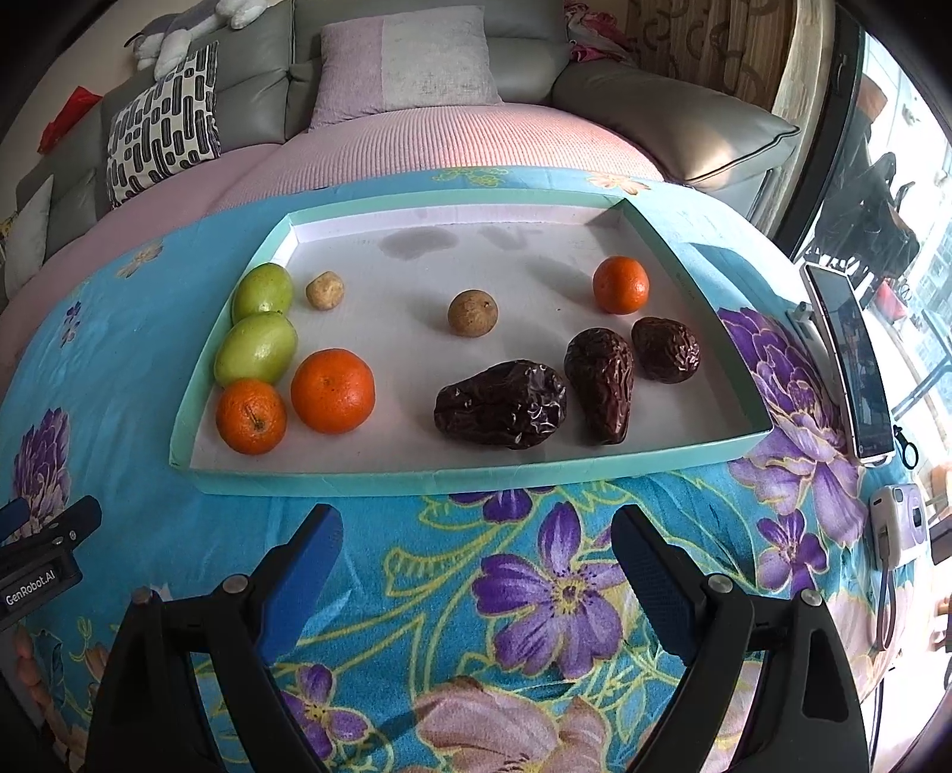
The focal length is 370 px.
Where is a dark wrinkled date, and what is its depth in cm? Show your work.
Position in the image: (513, 404)
Edge pixels: (440, 392), (565, 412)
Size in the image = √((565 - 440)² + (412 - 392)²) = 127 px
Actual size ≈ 5.3 cm
Distance = focal length · actual size / size in the image = 370 · 5.3 / 127 = 15.4 cm
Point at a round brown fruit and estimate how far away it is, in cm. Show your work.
Position in the image: (474, 312)
Edge pixels: (447, 313), (497, 313)
Size in the image = 497 - 447 = 50 px
Actual size ≈ 2.6 cm
Distance = focal length · actual size / size in the image = 370 · 2.6 / 50 = 19.2 cm
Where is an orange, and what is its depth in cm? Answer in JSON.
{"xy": [332, 387], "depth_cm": 14.3}
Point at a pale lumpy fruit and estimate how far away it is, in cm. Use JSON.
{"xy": [325, 291], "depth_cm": 19.7}
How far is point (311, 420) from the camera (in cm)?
14.5
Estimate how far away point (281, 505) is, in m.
0.145
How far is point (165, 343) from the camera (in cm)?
20.6
